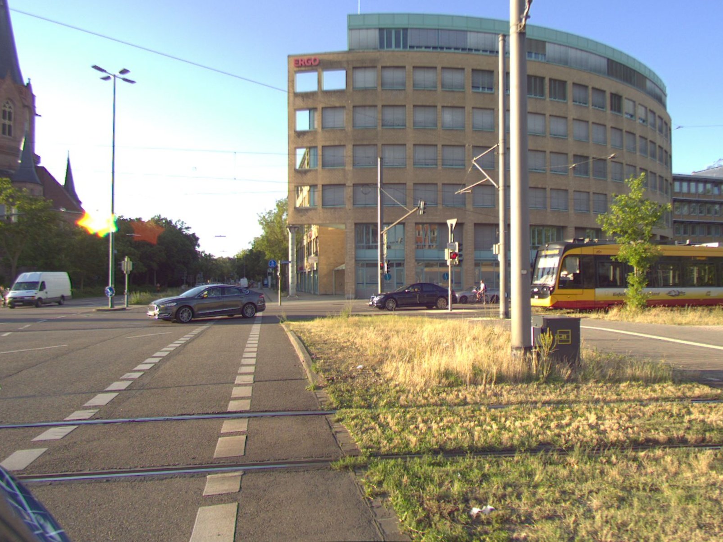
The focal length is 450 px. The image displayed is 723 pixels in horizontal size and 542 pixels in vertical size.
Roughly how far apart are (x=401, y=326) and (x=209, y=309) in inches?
355

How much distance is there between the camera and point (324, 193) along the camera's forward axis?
4168cm

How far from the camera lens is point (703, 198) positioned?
6537 centimetres

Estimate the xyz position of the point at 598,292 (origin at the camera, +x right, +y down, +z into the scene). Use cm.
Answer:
(1103, 96, 2064)

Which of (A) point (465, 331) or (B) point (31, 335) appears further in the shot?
(B) point (31, 335)

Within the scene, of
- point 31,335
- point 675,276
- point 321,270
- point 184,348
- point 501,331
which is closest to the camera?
point 184,348

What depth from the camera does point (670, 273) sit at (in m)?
24.9

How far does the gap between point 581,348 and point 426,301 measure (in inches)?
721

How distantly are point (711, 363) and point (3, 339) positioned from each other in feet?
55.1

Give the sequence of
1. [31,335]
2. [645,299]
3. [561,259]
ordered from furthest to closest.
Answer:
[561,259] → [645,299] → [31,335]

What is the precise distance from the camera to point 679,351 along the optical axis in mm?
8748

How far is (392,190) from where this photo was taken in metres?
41.0

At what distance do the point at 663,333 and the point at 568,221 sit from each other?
35.0 metres

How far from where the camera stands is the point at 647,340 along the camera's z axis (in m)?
10.2

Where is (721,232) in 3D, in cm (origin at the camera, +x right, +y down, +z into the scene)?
(5418, -568, 6614)

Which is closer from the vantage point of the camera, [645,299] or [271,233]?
[645,299]

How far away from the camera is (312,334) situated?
12157 mm

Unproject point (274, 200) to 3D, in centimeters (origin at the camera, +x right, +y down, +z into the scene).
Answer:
(-983, -774, 5144)

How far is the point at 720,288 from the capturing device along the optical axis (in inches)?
884

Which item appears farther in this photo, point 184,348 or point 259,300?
point 259,300

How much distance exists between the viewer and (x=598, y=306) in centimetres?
2066

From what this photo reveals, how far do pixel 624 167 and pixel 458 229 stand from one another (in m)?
21.3

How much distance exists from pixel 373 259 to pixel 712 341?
32.0 m
